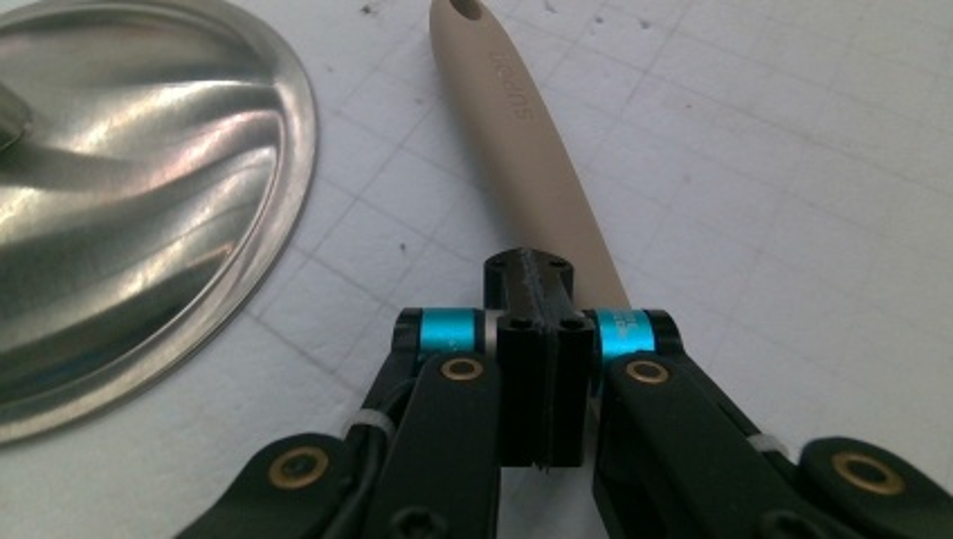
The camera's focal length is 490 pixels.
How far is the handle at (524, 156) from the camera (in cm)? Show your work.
Physical size ≈ 1.7 cm
Edges: (487, 173), (561, 140)
Size in the image = √((561 - 487)² + (173 - 140)²) = 81 px
Distance = focal length × physical size / size in the image = 490 × 1.7 / 81 = 10.3 cm
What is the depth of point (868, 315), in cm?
11.1
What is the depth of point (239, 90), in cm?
14.1
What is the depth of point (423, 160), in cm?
13.3
